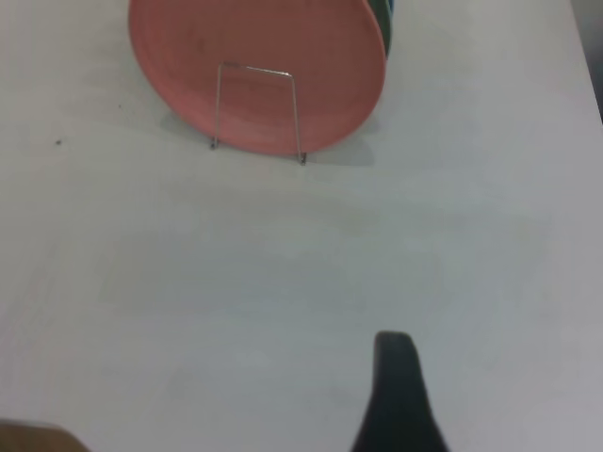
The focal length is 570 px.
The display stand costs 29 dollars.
What's the straight distance from the surface at <205, 100> over to the plate located at <284, 47>, in centimeters? Tell me briefly.
I get 9.5 cm.
Tell me the distance from the camera to the surface at <596, 185>. I need it in centimeters. Tell me briefly.
Roughly 53.8 cm.
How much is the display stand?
29 dollars
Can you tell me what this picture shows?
A reddish-pink plate held by a thin wire stand sits on a pale surface, with dark gripper parts at the bottom edge.
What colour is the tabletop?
The tabletop is a pale greyish white.
The surface at <244, 146> vs the surface at <268, 298>: how much deeper into the scene is the first, in centimeters? Tell me briefly.
About 7.3 cm further away.
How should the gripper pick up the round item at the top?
Grip it gently by the rim.
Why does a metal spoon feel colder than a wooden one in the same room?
Metal conducts heat away from your hand faster than wood does.
Estimate depth: the plate located at <284, 47>. I need it in centimeters. Tell me briefly.
Roughly 48.0 cm from the viewpoint.
